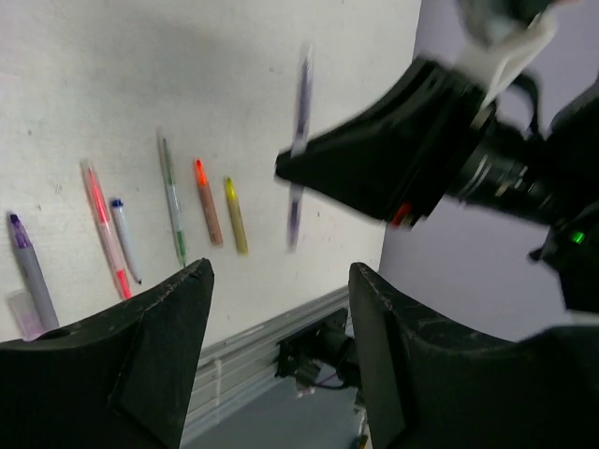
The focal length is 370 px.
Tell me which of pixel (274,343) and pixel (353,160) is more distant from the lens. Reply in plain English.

Pixel (274,343) lies farther out.

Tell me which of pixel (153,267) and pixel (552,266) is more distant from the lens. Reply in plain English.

Pixel (153,267) lies farther out.

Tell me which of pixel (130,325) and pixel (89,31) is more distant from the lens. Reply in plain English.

Pixel (89,31) lies farther out.

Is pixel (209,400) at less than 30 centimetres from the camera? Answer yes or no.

no

